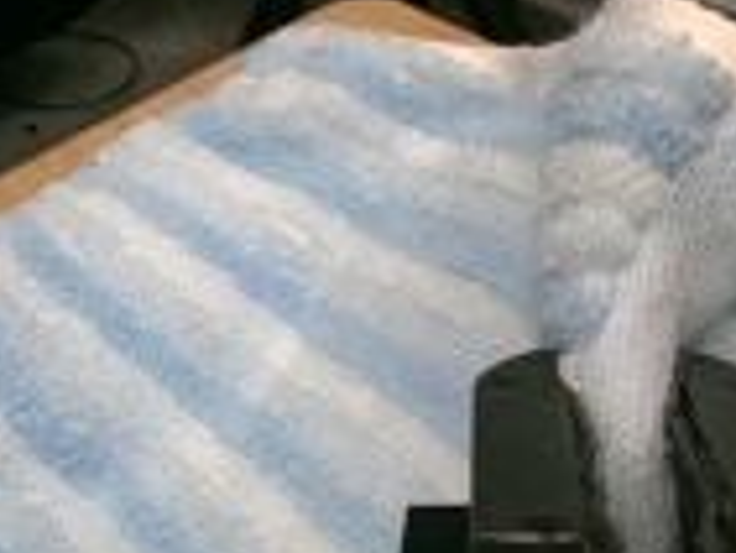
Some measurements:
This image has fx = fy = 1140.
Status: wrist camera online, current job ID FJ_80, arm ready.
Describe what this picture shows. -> A fluffy cloth with blue and white stripes is spread over a light brown surface, with part of it bunched up at a dark gripper whose fingers have a pale, textured covering.
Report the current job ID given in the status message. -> The current job ID is FJ_80.
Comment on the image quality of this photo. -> The photo is blurry and low in resolution, with a bright foreground and a dark background.
what is distance between the spot at (300, 185) and the spot at (174, 258)
[m] -> 0.022 meters
Between the spot at (634, 399) and the towel at (691, 195), how far is it? [m] -> 0.022 meters
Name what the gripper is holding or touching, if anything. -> A fluffy blue and white striped cloth
Looking at this photo, what's the depth of the spot at (597, 133)? [m] -> 0.112 meters
Under 0.05 meters from the camera, the towel at (691, 195)? -> Nope
